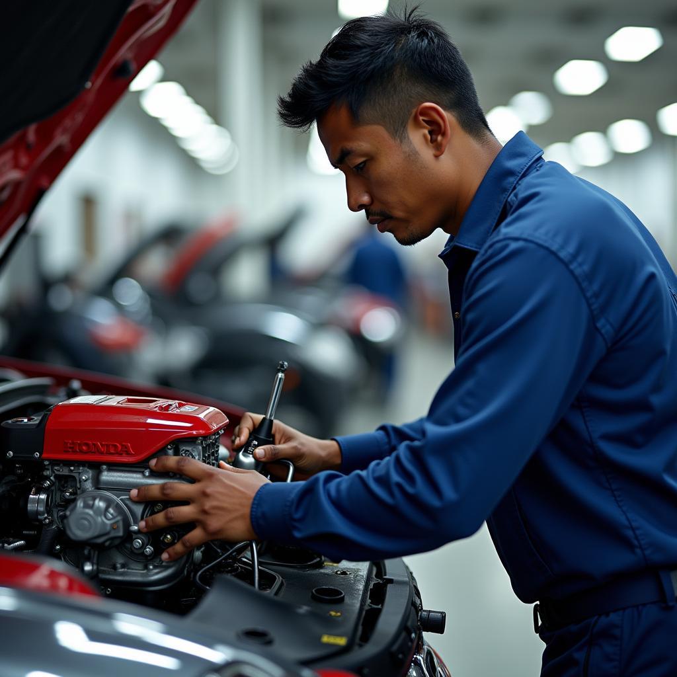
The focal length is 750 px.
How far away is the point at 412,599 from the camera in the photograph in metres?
1.43

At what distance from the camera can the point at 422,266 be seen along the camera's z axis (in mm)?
22594

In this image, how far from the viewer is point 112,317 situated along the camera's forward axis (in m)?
5.77

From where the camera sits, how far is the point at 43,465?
1495 mm

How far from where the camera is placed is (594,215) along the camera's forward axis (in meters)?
1.14

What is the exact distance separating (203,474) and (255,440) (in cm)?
31

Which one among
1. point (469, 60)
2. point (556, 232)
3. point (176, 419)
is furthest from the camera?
point (469, 60)

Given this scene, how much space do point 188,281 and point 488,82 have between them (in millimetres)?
9979

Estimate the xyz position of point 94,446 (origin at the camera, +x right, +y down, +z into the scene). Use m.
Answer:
(-0.47, 0.21, 1.43)

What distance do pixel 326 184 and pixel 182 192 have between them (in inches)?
171

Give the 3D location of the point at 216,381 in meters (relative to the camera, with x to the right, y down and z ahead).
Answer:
(-0.84, 0.29, 5.14)

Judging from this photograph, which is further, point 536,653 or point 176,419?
point 536,653

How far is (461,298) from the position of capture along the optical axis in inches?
56.8

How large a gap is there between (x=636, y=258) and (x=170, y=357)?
4651 millimetres

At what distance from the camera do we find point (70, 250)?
12.8 m

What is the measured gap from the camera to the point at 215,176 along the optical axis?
24.8 m

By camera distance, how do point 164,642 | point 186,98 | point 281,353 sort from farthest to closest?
1. point 186,98
2. point 281,353
3. point 164,642

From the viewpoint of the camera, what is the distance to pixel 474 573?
3.42m

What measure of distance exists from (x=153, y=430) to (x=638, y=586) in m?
0.89

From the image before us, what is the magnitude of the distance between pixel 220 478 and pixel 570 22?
37.2 ft

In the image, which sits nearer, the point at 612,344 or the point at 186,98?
the point at 612,344

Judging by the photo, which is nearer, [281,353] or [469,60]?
[281,353]

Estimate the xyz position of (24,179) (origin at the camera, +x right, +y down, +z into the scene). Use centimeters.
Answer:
(-90, -45, 214)
